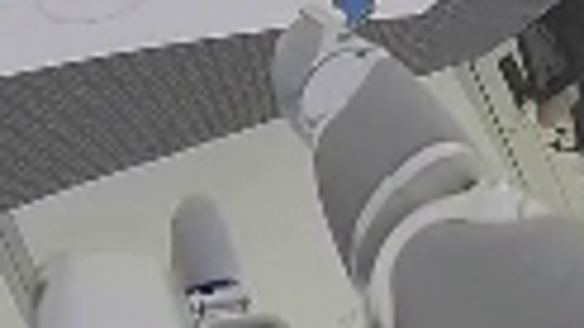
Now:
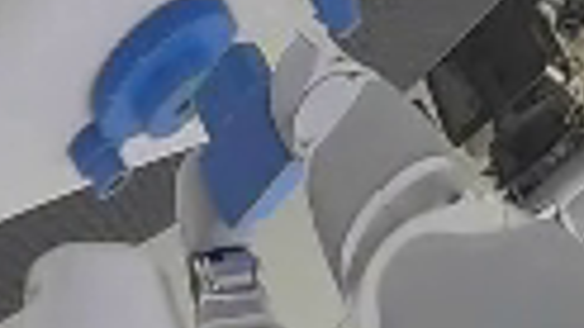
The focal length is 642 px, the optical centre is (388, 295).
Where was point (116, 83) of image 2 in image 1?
out of view
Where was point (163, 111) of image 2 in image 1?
out of view
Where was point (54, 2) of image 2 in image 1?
out of view
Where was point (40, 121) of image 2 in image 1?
out of view
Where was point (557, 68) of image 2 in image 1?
out of view
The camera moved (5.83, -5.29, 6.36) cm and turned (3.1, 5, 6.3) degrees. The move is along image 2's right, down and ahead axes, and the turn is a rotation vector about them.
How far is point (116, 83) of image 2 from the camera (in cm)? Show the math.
In image 1: out of view, so can't triangulate
Estimated depth ≈ 20.8 cm
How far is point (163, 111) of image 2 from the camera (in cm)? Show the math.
In image 1: out of view, so can't triangulate
Estimated depth ≈ 22.7 cm
